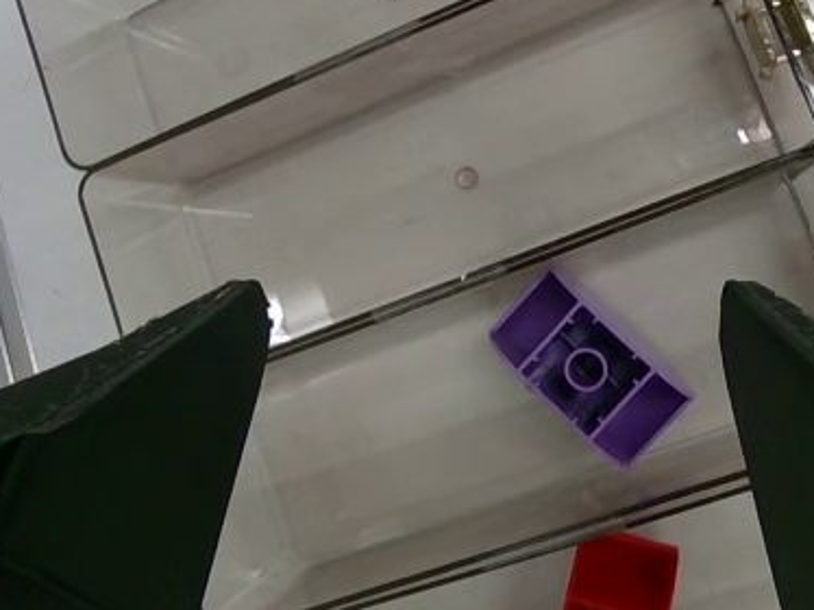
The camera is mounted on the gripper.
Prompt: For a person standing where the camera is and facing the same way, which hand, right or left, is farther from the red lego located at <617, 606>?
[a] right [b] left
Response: b

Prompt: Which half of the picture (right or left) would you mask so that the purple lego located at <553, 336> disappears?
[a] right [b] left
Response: a

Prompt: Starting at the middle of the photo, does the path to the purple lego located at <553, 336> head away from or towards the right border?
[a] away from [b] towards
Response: b

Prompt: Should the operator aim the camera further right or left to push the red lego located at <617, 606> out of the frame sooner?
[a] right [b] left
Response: b

